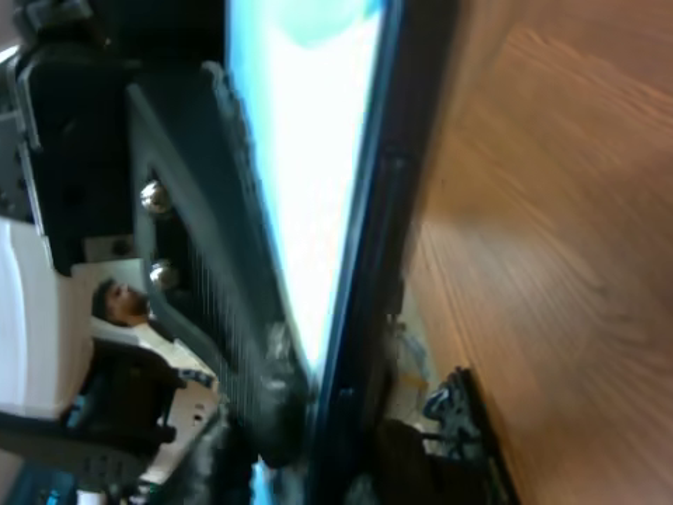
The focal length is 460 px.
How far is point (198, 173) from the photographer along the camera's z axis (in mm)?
78

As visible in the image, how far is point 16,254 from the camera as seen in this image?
9.81 inches

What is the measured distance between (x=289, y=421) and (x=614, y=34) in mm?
638

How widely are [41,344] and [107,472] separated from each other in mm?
124

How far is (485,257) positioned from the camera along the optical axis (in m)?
0.64

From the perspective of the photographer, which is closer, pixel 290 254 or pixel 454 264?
pixel 290 254

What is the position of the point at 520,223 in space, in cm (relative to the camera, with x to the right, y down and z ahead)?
(23.2, -3.6, 59.3)

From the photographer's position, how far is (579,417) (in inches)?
17.19

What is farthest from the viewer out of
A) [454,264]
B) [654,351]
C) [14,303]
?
[454,264]

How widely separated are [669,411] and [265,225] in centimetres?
41.7

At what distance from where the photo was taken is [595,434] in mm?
417

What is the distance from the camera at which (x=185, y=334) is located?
0.10m

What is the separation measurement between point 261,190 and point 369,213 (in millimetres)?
37

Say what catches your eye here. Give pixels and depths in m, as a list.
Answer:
- phone (376,211): 0.043 m

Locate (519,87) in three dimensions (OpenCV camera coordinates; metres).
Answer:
(0.266, -0.241, 0.681)

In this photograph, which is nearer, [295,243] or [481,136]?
[295,243]

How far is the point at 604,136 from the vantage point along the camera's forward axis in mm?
507

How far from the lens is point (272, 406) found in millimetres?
60
